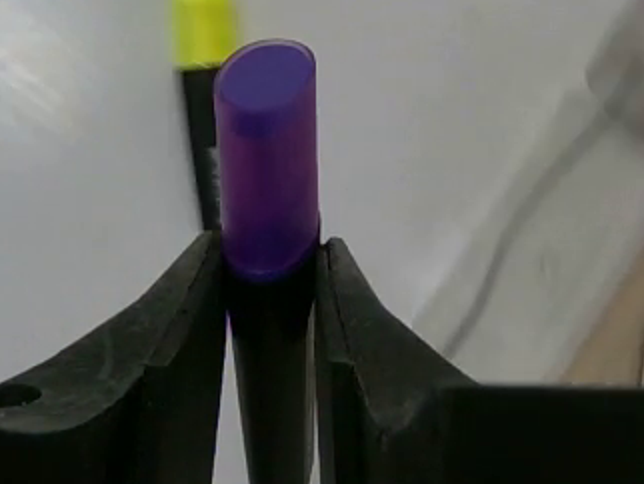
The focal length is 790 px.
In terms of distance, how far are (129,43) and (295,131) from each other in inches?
9.43

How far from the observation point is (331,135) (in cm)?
34.5

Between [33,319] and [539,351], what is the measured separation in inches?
8.87

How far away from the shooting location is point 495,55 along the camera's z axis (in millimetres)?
357

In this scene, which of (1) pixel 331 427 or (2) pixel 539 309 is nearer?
(1) pixel 331 427

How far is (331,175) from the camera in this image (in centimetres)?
34.7

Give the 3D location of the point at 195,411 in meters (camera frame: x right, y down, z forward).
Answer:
(-0.011, 0.015, 0.071)

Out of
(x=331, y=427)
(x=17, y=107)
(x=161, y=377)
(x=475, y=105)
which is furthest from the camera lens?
(x=475, y=105)

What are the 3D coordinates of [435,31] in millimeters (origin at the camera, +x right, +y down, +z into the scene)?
(51, -96, 350)

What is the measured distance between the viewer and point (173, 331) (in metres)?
0.097

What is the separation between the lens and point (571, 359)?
375 mm

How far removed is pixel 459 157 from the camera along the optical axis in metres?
0.358

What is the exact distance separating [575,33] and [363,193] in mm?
127

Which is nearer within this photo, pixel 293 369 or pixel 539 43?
pixel 293 369

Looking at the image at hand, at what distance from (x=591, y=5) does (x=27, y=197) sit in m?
0.270

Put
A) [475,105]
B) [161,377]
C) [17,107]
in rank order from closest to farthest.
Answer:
[161,377] → [17,107] → [475,105]

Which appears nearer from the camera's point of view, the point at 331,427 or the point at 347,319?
the point at 331,427

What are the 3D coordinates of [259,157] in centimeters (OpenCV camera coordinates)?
(-0.9, -1.2, 10.9)

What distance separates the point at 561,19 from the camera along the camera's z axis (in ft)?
1.186

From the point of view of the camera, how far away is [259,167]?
111 millimetres

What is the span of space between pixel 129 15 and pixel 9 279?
121 mm

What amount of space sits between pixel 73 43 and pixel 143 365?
26.6 cm

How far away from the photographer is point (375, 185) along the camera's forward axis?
35.1 cm
